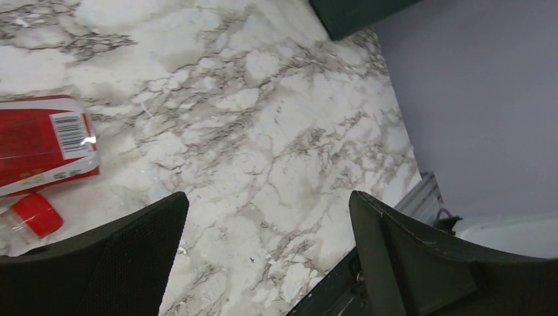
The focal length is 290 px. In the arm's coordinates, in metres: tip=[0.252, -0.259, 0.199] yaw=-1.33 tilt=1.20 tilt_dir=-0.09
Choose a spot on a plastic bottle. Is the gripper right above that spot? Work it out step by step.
Plastic bottle: at (37, 216)
Where the gripper would land: (155, 209)
Offset right in the picture ≈ -0.093 m
Offset up in the picture ≈ -0.008 m
Picture right, in the arm's axes = (cos(yaw), sin(yaw)) = (cos(-1.33), sin(-1.33)) = (0.238, -0.971)
Picture up, in the arm's axes = (-sin(yaw), cos(yaw)) = (0.971, 0.238)
Move = offset right × picture right + offset up × picture up = -0.093 × (0.238, -0.971) + (-0.008) × (0.971, 0.238) = (-0.030, 0.088) m
New position = tip + move = (0.252, -0.259) + (-0.030, 0.088) = (0.222, -0.171) m
Distance to move = √((-0.030)² + 0.088²) = 0.093 m
Lined up (within 0.02 m)? 0.093 ≥ 0.02, so no
